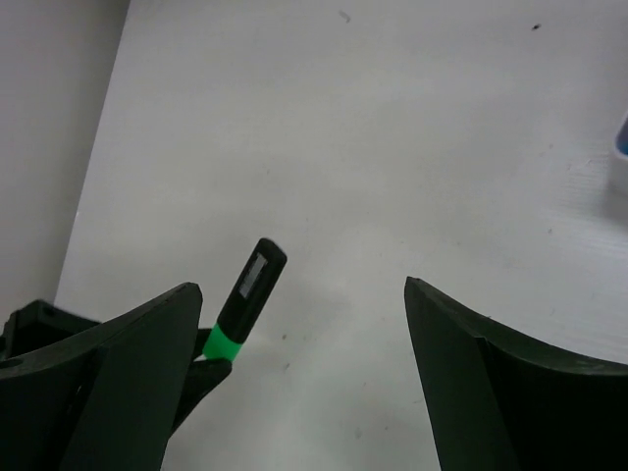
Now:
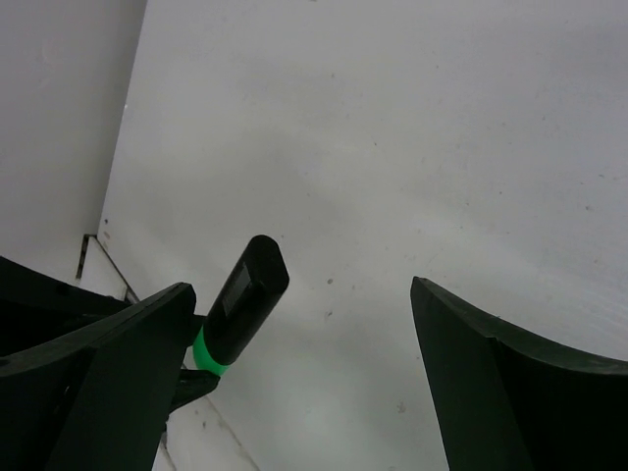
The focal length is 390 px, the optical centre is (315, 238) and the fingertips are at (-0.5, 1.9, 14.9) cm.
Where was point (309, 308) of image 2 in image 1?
[269, 365]
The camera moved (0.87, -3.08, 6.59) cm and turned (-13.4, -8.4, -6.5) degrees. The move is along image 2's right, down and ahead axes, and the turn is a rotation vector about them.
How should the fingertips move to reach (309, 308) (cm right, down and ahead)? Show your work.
In image 1: (269, 365)
Lens distortion: small
With the camera's turn undone = (269, 365) rotated by (13.4, 8.4, 6.5) degrees = (319, 267)
Disparity in y = 267 - 308 = -41 px
Pixels from centre = 267 - 238 = 29 px
Depth = (focal length * move down - pixels from centre * move ahead) / disparity = (390 * (-3.08) - 29 * 6.59) / (-41) = (-1201.2 - 191.11) / (-41) = -1392.31 / (-41) = 34.0 cm
Right of the camera = (x - centre x) * depth / focal length = (309 - 315) * 34.0 / 390 = -0.5 cm
Down from the camera = (y - centre y) * depth / focal length = (308 - 238) * 34.0 / 390 = 6.1 cm
Offset = (right, down, depth) - fingertips = (-0.5, 6.1, 34.0) - (-0.5, 1.9, 14.9) = (0.0, 4.2, 19.1) cm
Between the fingers? no
